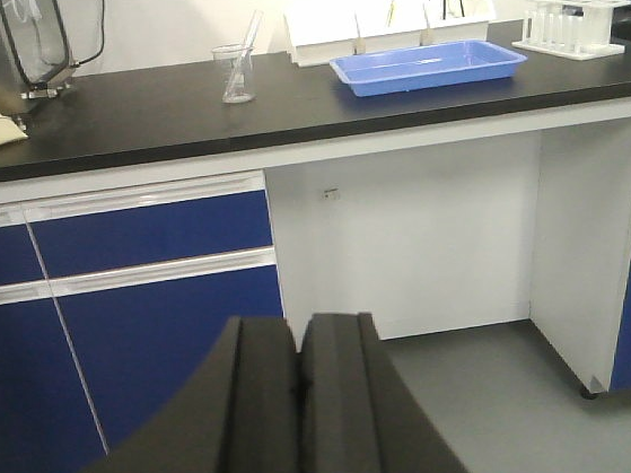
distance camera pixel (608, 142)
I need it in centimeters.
107.4
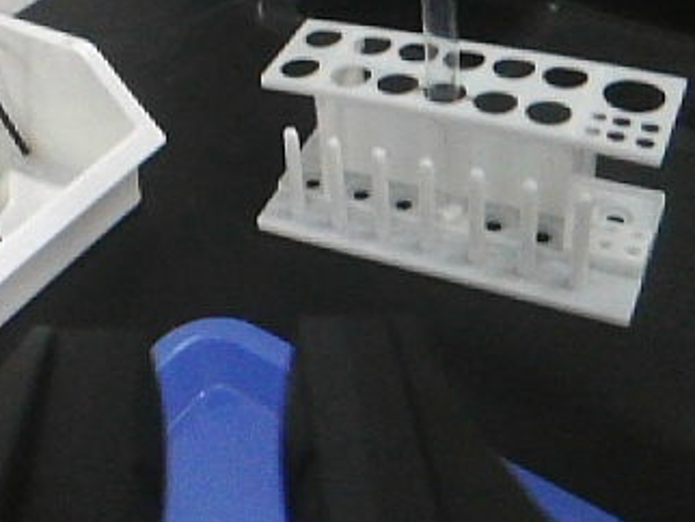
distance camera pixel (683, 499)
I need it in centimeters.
53.2
